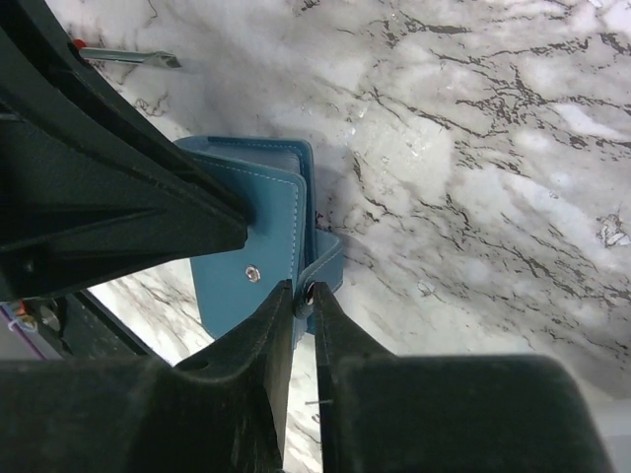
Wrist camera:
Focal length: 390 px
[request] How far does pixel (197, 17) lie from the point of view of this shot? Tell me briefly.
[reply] Roughly 0.168 m.
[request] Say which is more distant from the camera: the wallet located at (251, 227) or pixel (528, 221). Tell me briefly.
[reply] The wallet located at (251, 227) is farther.
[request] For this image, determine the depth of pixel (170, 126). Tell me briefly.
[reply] The depth is 0.204 m.
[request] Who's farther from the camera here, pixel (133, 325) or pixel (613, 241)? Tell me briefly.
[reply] I'd go with pixel (133, 325).
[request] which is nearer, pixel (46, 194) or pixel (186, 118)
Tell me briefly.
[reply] Pixel (46, 194) is closest.
